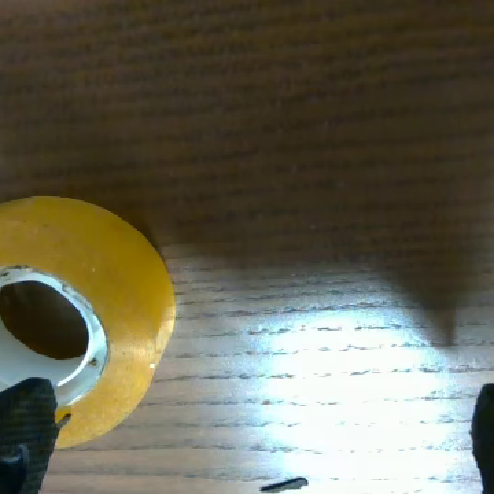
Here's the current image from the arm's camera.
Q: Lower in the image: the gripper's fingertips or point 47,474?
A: point 47,474
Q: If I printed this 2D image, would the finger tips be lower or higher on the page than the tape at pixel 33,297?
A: lower
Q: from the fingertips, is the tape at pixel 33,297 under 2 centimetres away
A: no
